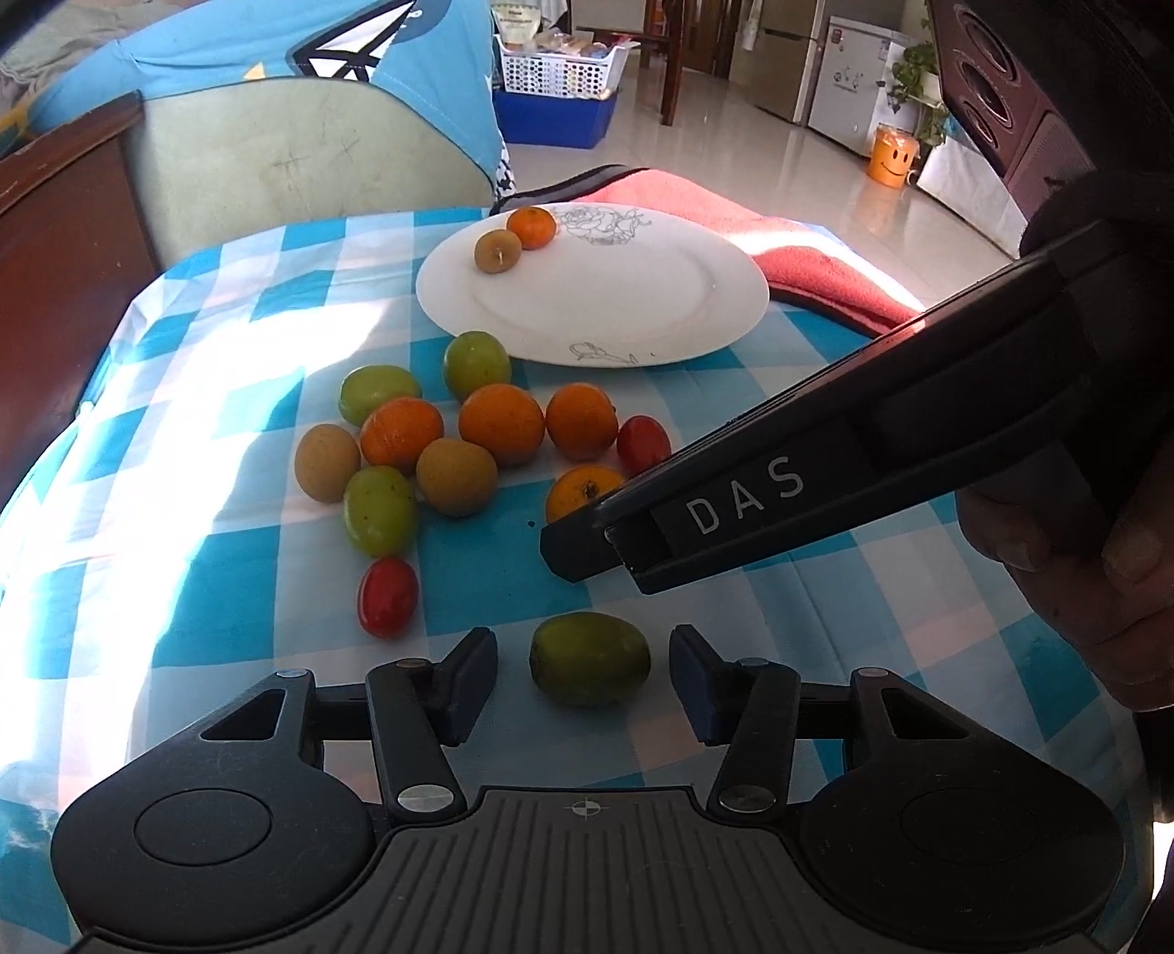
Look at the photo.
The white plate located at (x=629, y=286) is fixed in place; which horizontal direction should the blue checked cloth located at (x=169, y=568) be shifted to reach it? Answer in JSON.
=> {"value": "right"}
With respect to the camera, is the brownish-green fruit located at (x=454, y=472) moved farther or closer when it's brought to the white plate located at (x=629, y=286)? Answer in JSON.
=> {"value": "farther"}
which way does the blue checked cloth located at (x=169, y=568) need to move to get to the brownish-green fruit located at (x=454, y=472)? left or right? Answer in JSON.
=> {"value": "right"}
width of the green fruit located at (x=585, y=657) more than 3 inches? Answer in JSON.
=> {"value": false}
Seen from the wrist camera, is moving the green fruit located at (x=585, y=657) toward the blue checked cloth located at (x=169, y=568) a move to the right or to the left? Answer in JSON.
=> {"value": "left"}
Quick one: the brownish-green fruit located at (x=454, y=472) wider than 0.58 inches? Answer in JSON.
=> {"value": true}
